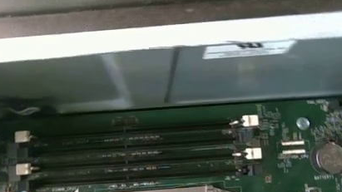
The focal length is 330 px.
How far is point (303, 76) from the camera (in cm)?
16.6
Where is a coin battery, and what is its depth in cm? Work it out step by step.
Location: (332, 158)
Endpoints: (329, 141), (329, 173)
Size in pixels = 173 - 141 = 32 px
Actual size: about 2.0 cm
Depth = focal length * actual size / size in pixels = 330 * 2.0 / 32 = 20.6 cm
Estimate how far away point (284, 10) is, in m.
0.072
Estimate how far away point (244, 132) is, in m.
0.204
